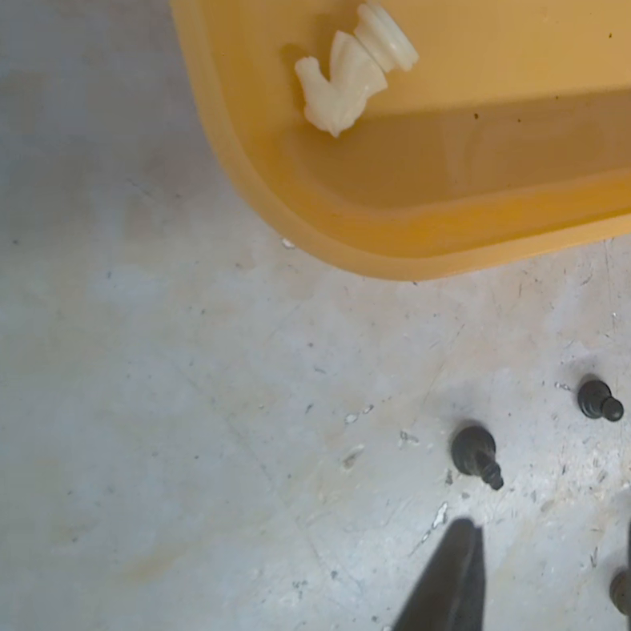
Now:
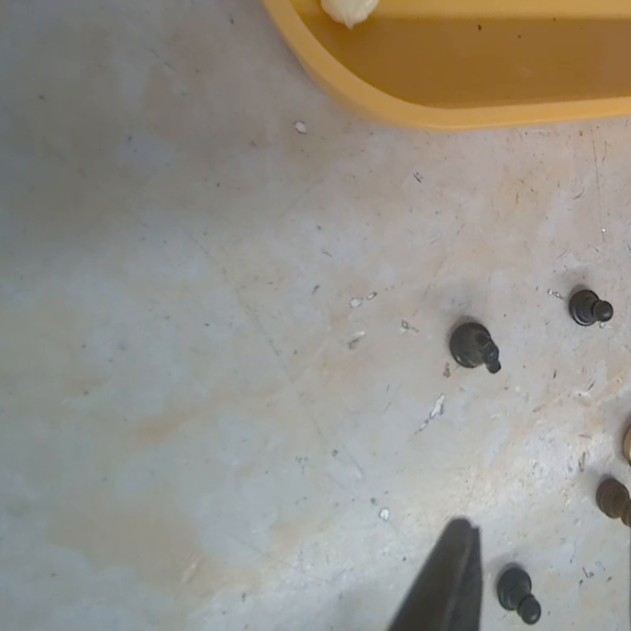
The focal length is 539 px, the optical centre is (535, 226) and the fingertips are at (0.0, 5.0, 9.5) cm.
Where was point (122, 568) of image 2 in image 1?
out of view
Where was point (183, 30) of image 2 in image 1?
[161, 154]
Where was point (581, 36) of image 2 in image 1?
[587, 113]
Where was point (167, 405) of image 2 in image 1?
[158, 543]
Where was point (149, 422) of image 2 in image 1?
[139, 562]
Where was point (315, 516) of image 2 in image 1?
out of view
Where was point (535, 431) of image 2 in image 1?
[543, 530]
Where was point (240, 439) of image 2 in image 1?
[235, 570]
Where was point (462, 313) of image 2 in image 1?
[464, 417]
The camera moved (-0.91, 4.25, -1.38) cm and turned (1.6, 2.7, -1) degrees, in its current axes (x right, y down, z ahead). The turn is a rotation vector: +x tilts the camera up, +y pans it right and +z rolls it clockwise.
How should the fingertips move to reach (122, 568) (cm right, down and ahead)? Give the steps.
Same point in image 1: out of view, so can't triangulate
Depth ~ 17.3 cm
Right of the camera ~ -13.4 cm
Down from the camera ~ 10.3 cm
Offset = (right, down, depth) - fingertips = (-13.4, 10.3, 17.3) - (0.0, 5.0, 9.5) = (-13.4, 5.3, 7.8) cm
Between the fingers? no
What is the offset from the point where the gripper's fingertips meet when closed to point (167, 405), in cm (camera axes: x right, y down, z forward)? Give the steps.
Same point in image 1: (158, 543)
Lens distortion: small
With the camera's turn undone = (158, 543) rotated by (-1.6, -2.7, 1) degrees = (106, 568)
Parallax in y = 568 - 405 = 163 px
Pixels from centre = 568 - 226 = 342 px
Depth = (focal length * move down - pixels from centre * move ahead) / parallax = (539 * 4.25 - 342 * (-1.38)) / 163 = (2290.75 - (-471.96)) / 163 = 2762.71 / 163 = 16.9 cm
Right of the camera ~ -11.6 cm
Down from the camera ~ 5.3 cm
Offset = (right, down, depth) - fingertips = (-11.6, 5.3, 16.9) - (0.0, 5.0, 9.5) = (-11.6, 0.3, 7.4) cm
Between the fingers? no
